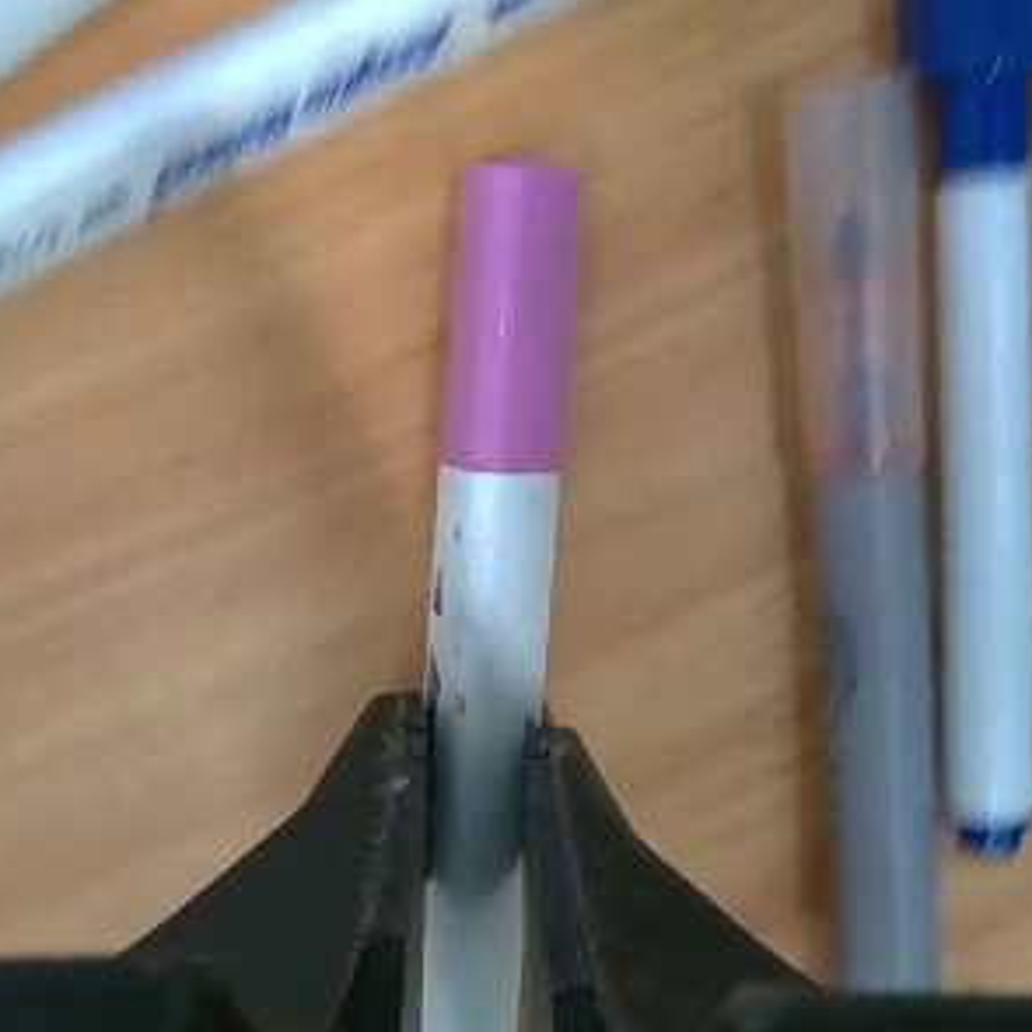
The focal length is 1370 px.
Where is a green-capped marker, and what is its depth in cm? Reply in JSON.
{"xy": [218, 92], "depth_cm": 13.2}
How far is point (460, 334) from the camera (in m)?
0.14
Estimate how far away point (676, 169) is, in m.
0.14
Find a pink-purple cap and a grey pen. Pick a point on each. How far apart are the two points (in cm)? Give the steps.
Pink-purple cap: pixel (505, 316), depth ≈ 13.3 cm
Grey pen: pixel (865, 561), depth ≈ 14.2 cm
Difference in the image plane ≈ 4.4 cm
Depth difference = 14.2 - 13.3 = 0.9 cm
Total distance = √(difference in the image plane² + depth difference²) = √(4.4² + 0.9²) = 4.5 cm
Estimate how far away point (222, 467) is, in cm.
14.8
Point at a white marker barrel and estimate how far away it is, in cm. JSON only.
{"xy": [491, 575], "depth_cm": 13.7}
